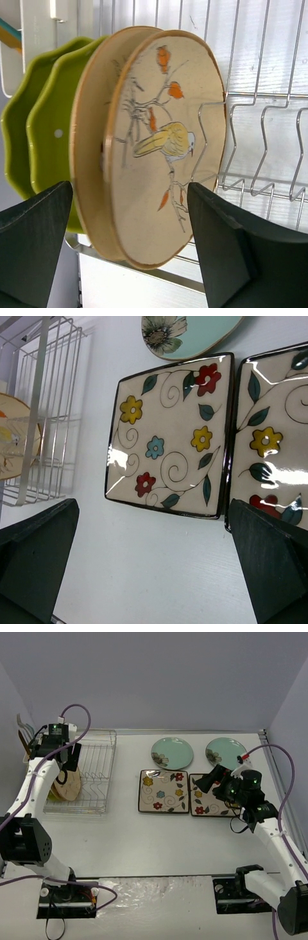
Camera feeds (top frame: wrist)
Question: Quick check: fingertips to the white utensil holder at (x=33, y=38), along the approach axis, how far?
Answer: Approx. 15 cm

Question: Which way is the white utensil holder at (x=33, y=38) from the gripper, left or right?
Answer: Left

